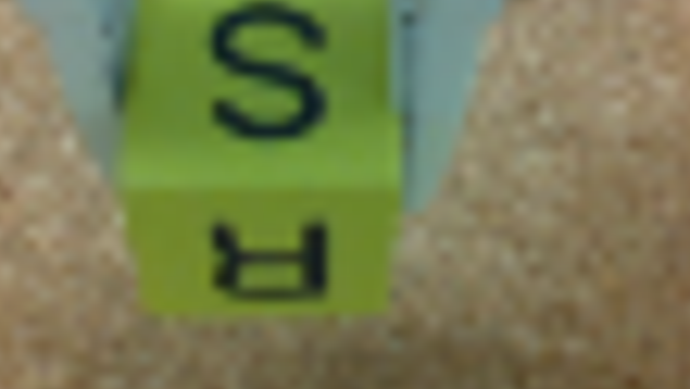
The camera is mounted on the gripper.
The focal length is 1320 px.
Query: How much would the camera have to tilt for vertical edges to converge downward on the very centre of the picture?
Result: 38 degrees.
